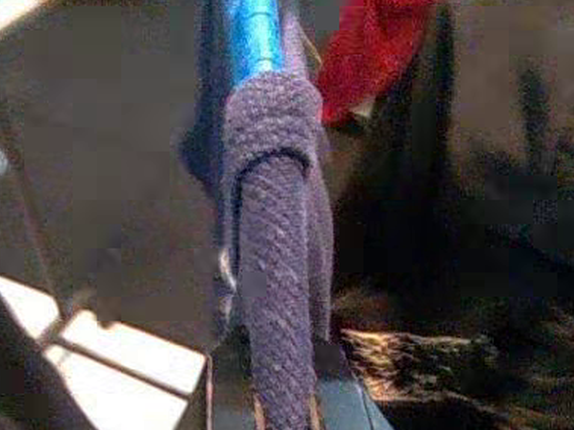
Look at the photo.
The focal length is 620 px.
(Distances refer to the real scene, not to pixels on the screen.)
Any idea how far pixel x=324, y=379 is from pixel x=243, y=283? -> Taking depth into account, pixel x=324, y=379 and pixel x=243, y=283 are 17 mm apart.
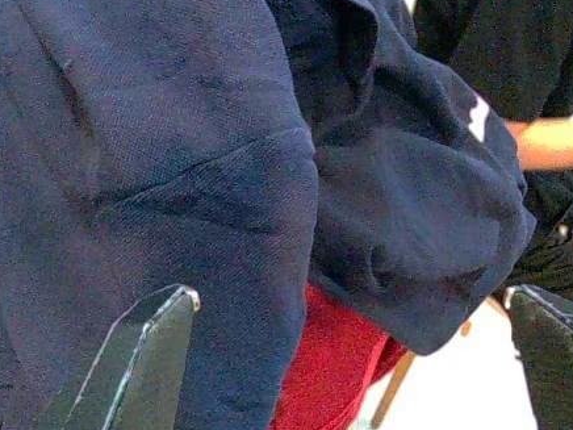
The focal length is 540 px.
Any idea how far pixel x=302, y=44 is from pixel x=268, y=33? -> Taking depth into account, pixel x=302, y=44 and pixel x=268, y=33 are 45 mm apart.
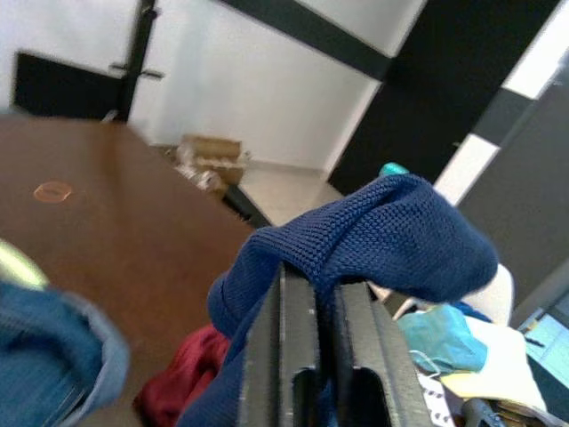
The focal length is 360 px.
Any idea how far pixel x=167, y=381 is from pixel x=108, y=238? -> Taking depth into account, pixel x=167, y=381 and pixel x=108, y=238 are 281 mm apart.
